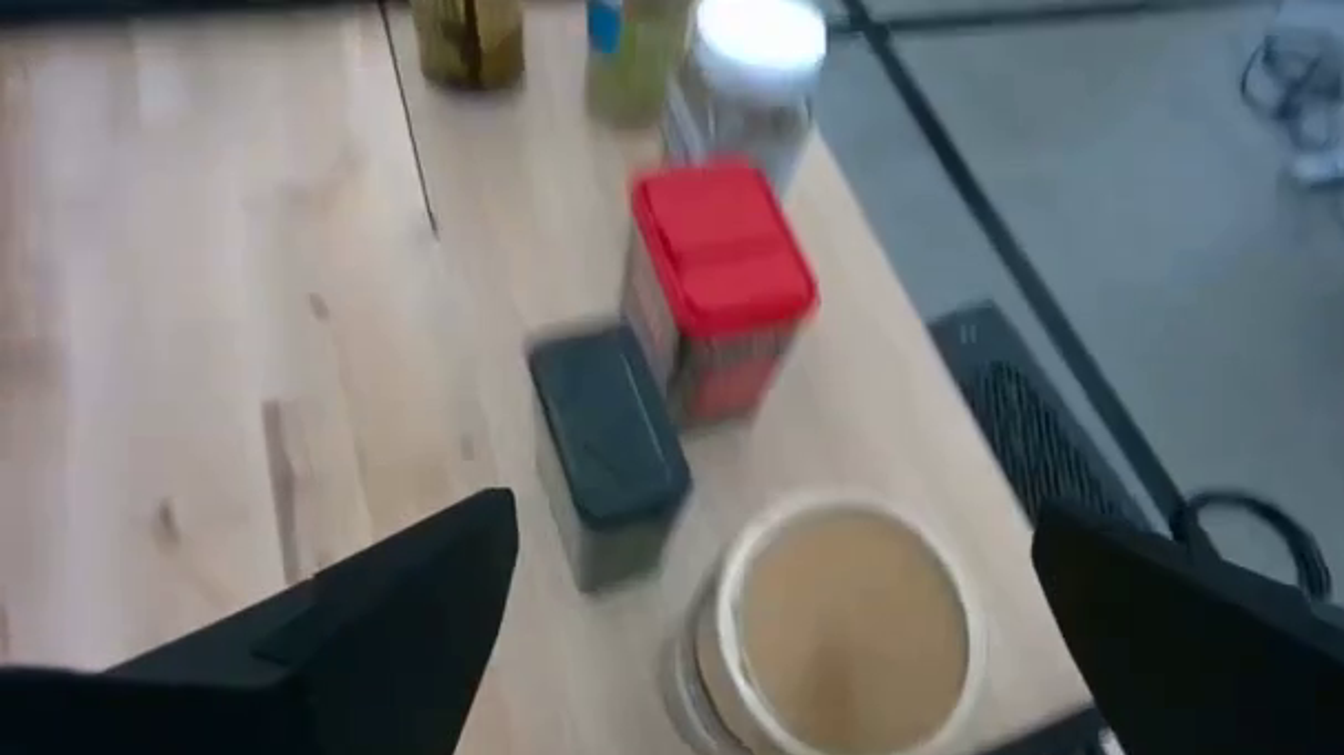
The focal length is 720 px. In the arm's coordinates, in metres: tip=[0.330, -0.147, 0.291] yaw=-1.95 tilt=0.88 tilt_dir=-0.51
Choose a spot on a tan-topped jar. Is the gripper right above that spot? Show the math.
Tan-topped jar: at (840, 632)
Going straight down, the gripper lands at: (728, 597)
Gap right in the image ≈ 0.025 m
Gap up in the image ≈ -0.006 m
Image right, in the arm's axes = (cos(yaw), sin(yaw)) = (cos(-1.95), sin(-1.95)) = (-0.370, -0.929)
Image up, in the arm's axes = (-sin(yaw), cos(yaw)) = (0.929, -0.370)
Move = gap right × image right + gap up × image up = 0.025 × (-0.370, -0.929) + (-0.006) × (0.929, -0.370) = (-0.015, -0.021) m
Target = tip + move = (0.330, -0.147) + (-0.015, -0.021) = (0.315, -0.168) m
Length of the move = √((-0.015)² + (-0.021)²) = 0.026 m
Lined up (within 0.02 m)? 0.026 ≥ 0.02, so no
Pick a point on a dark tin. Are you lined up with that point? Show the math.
Dark tin: at (610, 452)
Going straight down, the gripper lands at: (728, 597)
Gap right in the image ≈ -0.025 m
Gap up in the image ≈ 0.042 m
Image right, in the arm's axes = (cos(yaw), sin(yaw)) = (cos(-1.95), sin(-1.95)) = (-0.370, -0.929)
Image up, in the arm's axes = (-sin(yaw), cos(yaw)) = (0.929, -0.370)
Move = gap right × image right + gap up × image up = -0.025 × (-0.370, -0.929) + 0.042 × (0.929, -0.370) = (0.048, 0.008) m
Target = tip + move = (0.330, -0.147) + (0.048, 0.008) = (0.378, -0.139) m
Length of the move = √(0.048² + 0.008²) = 0.049 m
Lined up (within 0.02 m)? 0.049 ≥ 0.02, so no
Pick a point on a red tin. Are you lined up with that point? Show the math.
Red tin: at (720, 280)
Going straight down, the gripper lands at: (728, 597)
Gap right in the image ≈ 0.003 m
Gap up in the image ≈ 0.102 m
Image right, in the arm's axes = (cos(yaw), sin(yaw)) = (cos(-1.95), sin(-1.95)) = (-0.370, -0.929)
Image up, in the arm's axes = (-sin(yaw), cos(yaw)) = (0.929, -0.370)
Move = gap right × image right + gap up × image up = 0.003 × (-0.370, -0.929) + 0.102 × (0.929, -0.370) = (0.094, -0.041) m
Target = tip + move = (0.330, -0.147) + (0.094, -0.041) = (0.424, -0.188) m
Length of the move = √(0.094² + (-0.041)²) = 0.103 m
Lined up (within 0.02 m)? 0.103 ≥ 0.02, so no
